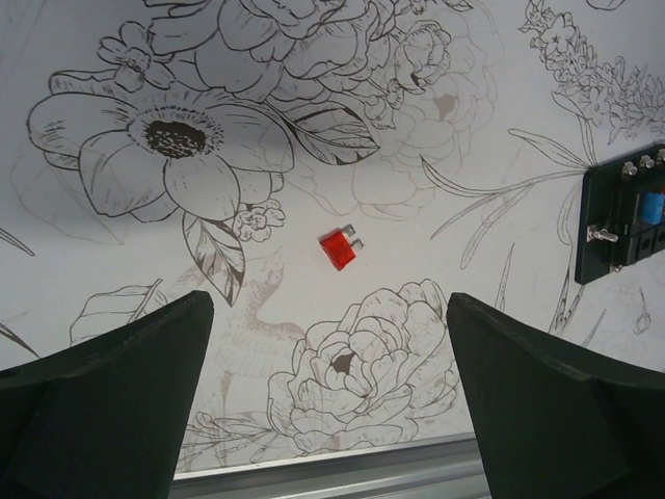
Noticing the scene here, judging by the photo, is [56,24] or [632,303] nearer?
[56,24]

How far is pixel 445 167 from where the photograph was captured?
218 millimetres

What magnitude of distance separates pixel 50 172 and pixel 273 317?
118mm

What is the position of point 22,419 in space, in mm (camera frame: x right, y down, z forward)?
(-48, 26, 62)

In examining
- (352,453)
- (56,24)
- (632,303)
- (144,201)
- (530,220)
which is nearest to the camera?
(56,24)

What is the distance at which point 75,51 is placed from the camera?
0.145 meters

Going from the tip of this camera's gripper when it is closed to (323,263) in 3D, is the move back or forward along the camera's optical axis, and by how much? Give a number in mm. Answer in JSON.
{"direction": "forward", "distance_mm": 64}

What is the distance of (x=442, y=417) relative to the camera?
0.299m

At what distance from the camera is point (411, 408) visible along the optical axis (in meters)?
0.283

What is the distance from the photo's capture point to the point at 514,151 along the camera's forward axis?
0.231 meters

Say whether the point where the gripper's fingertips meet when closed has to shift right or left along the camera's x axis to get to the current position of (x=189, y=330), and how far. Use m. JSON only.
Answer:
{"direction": "left", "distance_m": 0.039}

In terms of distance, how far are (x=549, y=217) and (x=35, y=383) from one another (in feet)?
0.898

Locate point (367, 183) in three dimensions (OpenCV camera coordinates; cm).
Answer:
(1.7, -3.4, 20.5)

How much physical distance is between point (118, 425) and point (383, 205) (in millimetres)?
158

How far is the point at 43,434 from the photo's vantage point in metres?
0.066

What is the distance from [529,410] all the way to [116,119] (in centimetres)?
16.8

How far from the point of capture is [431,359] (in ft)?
0.890

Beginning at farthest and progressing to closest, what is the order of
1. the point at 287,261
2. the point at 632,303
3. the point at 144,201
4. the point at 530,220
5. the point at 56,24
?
the point at 632,303
the point at 530,220
the point at 287,261
the point at 144,201
the point at 56,24

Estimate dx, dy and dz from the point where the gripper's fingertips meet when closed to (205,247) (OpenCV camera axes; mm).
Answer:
(-53, -19, 39)

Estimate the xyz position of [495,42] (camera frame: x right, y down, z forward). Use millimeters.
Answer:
(81, -104, 201)

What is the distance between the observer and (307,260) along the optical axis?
210 mm

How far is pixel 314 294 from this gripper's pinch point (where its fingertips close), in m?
0.070

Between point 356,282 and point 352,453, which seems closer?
point 356,282

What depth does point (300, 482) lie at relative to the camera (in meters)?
0.276

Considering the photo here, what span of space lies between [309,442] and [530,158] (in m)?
0.221

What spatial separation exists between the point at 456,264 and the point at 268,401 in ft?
0.453

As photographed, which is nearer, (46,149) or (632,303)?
(46,149)
